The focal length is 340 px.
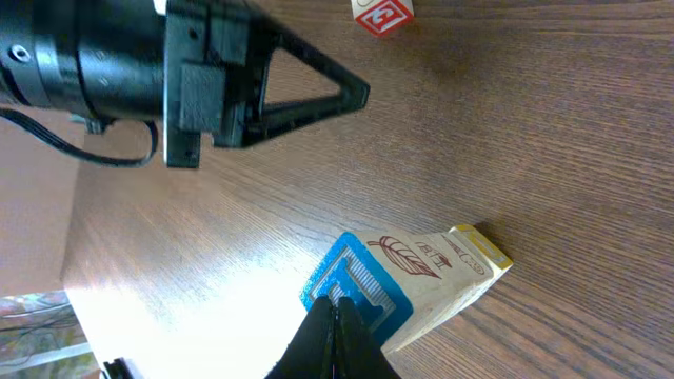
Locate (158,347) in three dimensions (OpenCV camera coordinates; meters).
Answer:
(-0.216, 0.197, 0.417)

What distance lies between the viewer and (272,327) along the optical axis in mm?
292

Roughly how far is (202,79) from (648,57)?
0.192 meters

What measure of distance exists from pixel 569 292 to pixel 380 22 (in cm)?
19.4

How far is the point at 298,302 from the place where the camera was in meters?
0.274

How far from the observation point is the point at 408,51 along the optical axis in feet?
0.755

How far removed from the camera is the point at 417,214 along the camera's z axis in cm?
21.6

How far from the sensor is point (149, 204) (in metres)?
0.465

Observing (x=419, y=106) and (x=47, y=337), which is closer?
(x=419, y=106)

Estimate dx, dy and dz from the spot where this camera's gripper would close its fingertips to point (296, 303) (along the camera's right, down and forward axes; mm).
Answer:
(-30, 59, 181)

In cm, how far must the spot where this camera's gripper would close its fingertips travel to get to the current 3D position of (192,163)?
9.0

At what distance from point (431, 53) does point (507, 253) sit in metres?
0.131

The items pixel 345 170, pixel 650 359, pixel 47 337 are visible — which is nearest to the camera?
pixel 650 359

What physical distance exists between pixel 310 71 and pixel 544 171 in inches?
7.61

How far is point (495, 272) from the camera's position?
6.30 inches

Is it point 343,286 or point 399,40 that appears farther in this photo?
point 399,40

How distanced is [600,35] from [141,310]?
1.769 ft

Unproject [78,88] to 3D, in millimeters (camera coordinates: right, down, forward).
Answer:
(-104, -41, 138)

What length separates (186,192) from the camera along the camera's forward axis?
1.317 ft

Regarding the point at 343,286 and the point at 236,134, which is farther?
the point at 236,134

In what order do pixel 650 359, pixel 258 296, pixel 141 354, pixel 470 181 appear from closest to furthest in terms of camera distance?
pixel 650 359, pixel 470 181, pixel 258 296, pixel 141 354

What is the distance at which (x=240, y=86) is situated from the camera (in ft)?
0.514

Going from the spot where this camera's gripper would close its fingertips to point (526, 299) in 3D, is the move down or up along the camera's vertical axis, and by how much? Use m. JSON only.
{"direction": "down", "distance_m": 0.022}

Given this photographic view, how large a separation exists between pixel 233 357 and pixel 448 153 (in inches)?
10.68

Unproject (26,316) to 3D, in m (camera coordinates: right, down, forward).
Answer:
(-1.730, 0.722, 1.908)

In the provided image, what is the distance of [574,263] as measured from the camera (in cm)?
16.3

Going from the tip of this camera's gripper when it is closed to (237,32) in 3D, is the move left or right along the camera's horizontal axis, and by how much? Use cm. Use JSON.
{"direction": "left", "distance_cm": 3.5}
